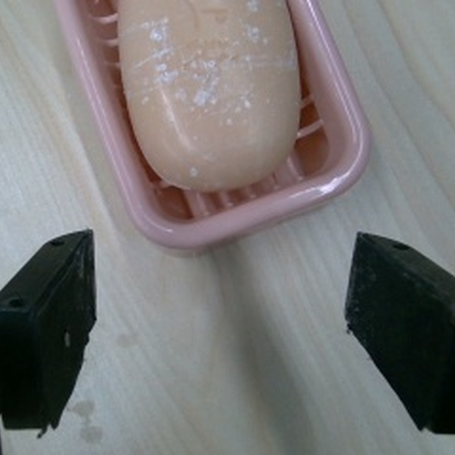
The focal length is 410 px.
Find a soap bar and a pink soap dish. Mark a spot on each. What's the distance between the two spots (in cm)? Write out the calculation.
Soap bar: pixel (207, 50), depth: about 12.7 cm
Pink soap dish: pixel (186, 218), depth: about 14.1 cm
Offset across the image: about 5.2 cm
Depth offset = 14.1 - 12.7 = 1.4 cm
Total distance = sqrt(offset across the image^2 + depth offset^2) = sqrt(5.2^2 + 1.4^2) = 5.4 cm
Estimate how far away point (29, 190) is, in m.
0.17
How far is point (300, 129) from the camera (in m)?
0.15
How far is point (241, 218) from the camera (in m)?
0.13
